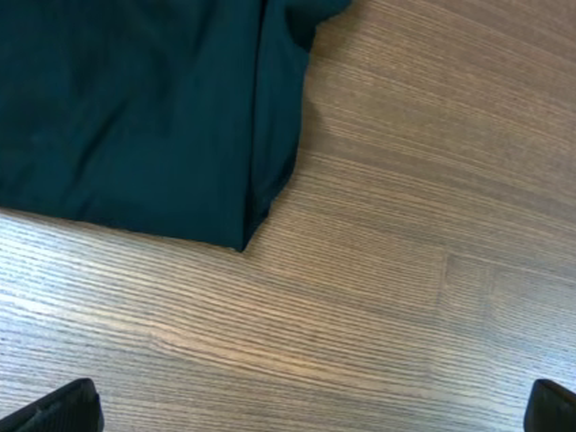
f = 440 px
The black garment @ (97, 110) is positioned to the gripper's left.
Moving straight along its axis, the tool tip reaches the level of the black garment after 146 mm.
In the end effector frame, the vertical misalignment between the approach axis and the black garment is 38 mm up.
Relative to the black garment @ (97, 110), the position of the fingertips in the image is lower.
